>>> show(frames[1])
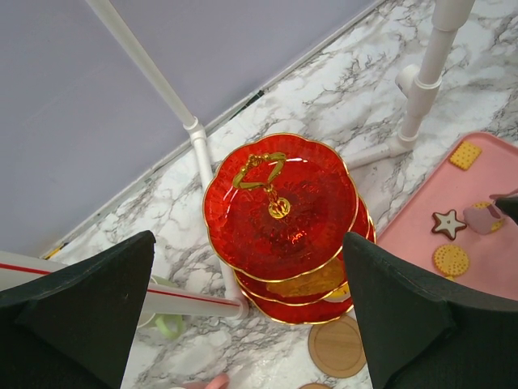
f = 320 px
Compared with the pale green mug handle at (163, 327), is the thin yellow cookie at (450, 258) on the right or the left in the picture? right
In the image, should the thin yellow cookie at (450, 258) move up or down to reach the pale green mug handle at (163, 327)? down
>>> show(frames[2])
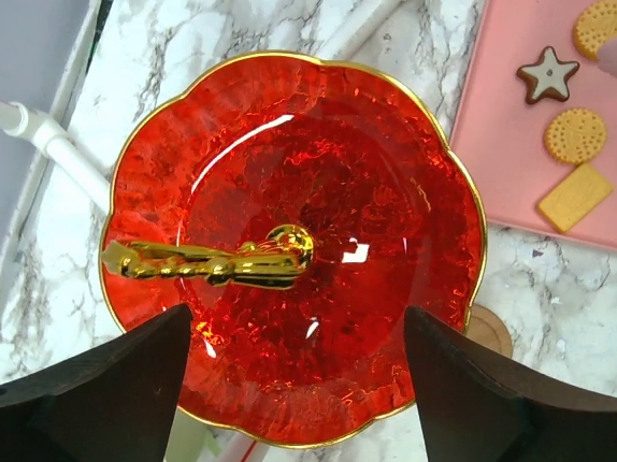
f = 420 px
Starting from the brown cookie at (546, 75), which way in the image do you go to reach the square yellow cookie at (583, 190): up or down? down
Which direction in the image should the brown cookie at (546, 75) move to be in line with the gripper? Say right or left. left
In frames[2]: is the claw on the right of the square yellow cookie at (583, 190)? No.
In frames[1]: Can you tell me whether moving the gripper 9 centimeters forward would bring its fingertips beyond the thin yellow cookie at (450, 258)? No.
